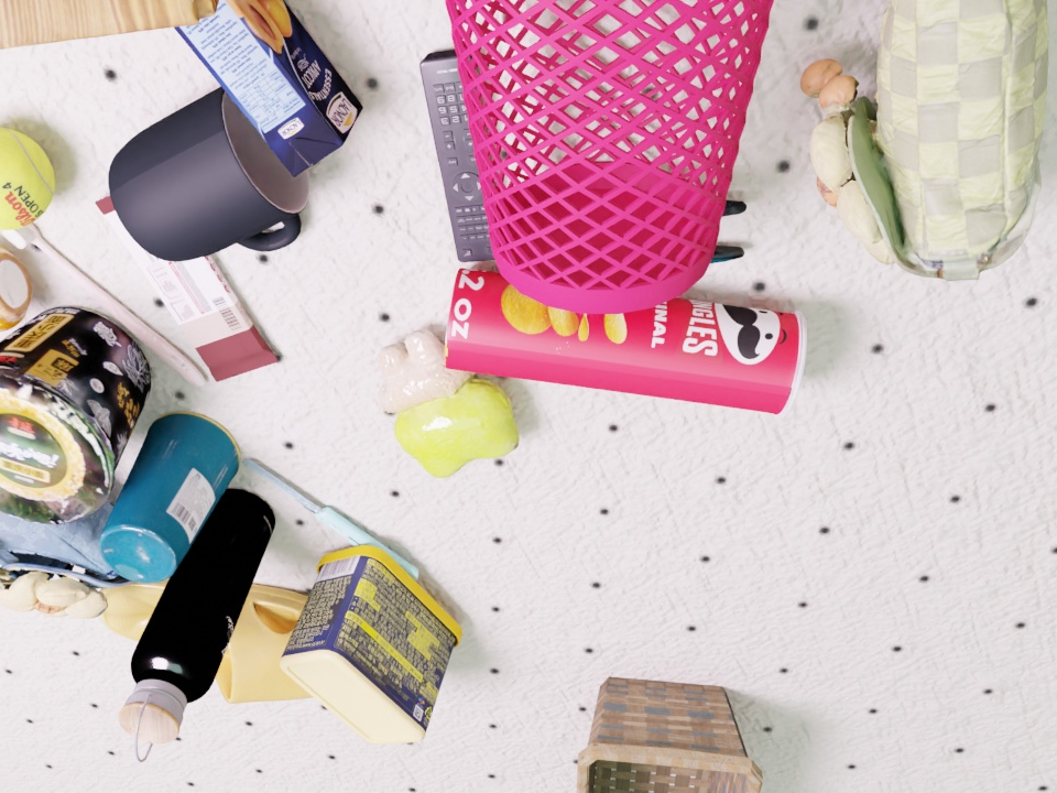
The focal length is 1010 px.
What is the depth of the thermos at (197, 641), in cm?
76.0
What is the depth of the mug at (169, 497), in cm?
76.7
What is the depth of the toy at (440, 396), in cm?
72.3
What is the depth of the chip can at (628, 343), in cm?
65.6
